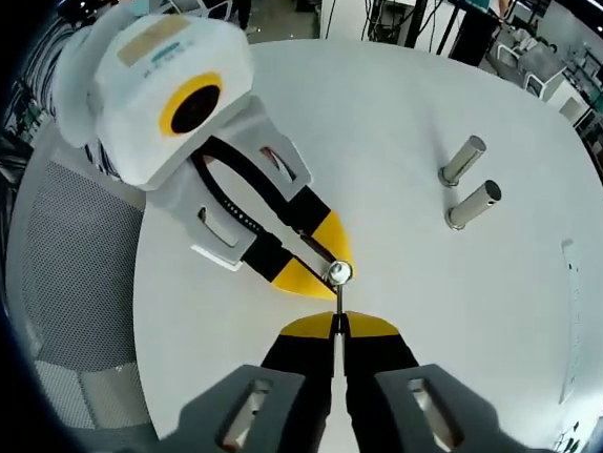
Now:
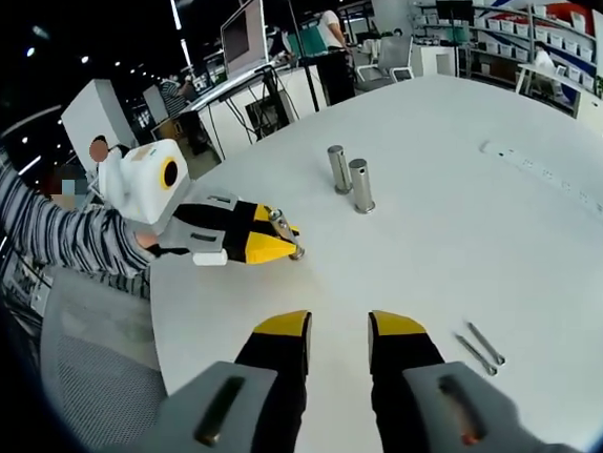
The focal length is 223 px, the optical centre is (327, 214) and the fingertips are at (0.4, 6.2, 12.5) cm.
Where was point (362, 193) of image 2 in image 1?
[468, 213]
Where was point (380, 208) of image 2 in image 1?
[467, 235]
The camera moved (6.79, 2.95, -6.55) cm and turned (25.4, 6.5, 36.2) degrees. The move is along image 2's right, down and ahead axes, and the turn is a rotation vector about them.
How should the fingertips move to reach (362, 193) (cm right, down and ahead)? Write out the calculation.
Match in image 1: (468, 213)
Lens distortion: too large to triangulate
Estimated depth ≈ 24.9 cm
Right of the camera = (x - centre x) · depth / focal length = (362 - 327) · 24.9 / 223 = 3.9 cm
Down from the camera = (y - centre y) · depth / focal length = (193 - 214) · 24.9 / 223 = -2.3 cm
Offset = (right, down, depth) - fingertips = (3.9, -2.3, 24.9) - (0.4, 6.2, 12.5) = (3.5, -8.5, 12.4) cm
Between the fingers? no
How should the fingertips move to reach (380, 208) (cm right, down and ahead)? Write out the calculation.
Match in image 1: (467, 235)
Lens distortion: too large to triangulate
Estimated depth ≈ 26.7 cm
Right of the camera ≈ 6.5 cm
Down from the camera ≈ -0.7 cm
Offset = (right, down, depth) - fingertips = (6.5, -0.7, 26.7) - (0.4, 6.2, 12.5) = (6.1, -6.9, 14.2) cm
Between the fingers? no
